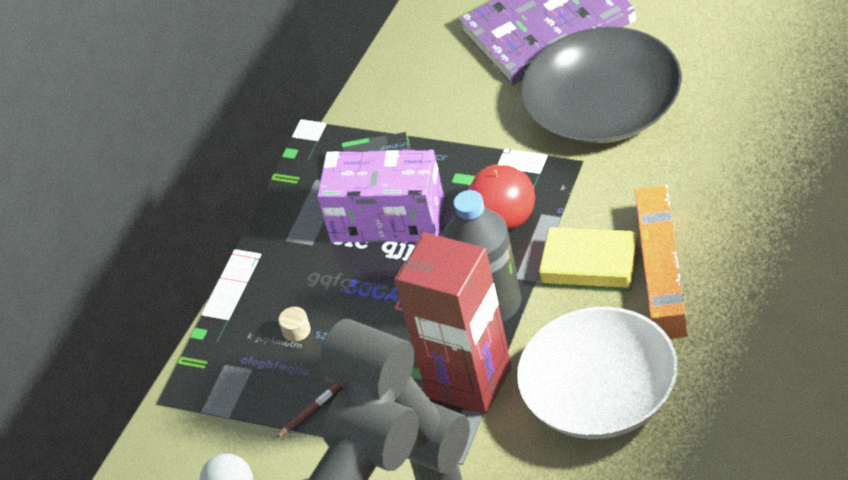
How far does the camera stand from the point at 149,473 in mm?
2401

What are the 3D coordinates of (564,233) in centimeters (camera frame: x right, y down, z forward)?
(15.9, -0.7, 249.2)

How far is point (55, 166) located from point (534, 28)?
62.3 cm

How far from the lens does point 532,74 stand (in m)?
2.663

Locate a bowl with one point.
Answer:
(597,372)

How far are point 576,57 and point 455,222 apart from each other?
408mm

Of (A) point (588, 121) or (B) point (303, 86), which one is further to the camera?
(B) point (303, 86)

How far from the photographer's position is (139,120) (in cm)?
291.2

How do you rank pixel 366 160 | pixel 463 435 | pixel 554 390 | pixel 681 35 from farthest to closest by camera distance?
pixel 681 35, pixel 366 160, pixel 554 390, pixel 463 435

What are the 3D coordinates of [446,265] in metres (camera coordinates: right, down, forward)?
(0.023, 0.026, 2.254)

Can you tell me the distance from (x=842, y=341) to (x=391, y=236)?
0.535m

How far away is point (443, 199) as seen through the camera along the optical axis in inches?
102.01

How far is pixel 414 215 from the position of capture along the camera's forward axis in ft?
8.269

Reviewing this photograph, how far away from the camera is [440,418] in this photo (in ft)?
6.995

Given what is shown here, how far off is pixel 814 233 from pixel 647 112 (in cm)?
27.4

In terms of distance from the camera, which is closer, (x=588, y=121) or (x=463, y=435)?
(x=463, y=435)

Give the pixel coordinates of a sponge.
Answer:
(589, 259)

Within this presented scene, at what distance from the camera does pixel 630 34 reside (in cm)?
267.8

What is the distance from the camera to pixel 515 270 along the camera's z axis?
2437mm
